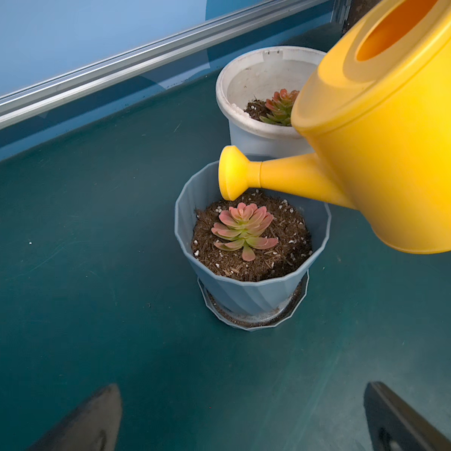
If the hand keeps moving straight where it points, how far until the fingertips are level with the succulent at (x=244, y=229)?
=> Approximately 156 millimeters
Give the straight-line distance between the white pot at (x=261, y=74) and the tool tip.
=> Approximately 350 millimeters
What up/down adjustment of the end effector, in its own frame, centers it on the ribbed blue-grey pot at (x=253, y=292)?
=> 38 millimeters down
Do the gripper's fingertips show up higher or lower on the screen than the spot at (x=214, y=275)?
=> Lower
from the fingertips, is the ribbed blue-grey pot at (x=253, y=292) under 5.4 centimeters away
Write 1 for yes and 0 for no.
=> 0
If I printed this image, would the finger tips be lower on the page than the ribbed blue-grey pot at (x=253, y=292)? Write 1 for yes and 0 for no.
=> 1
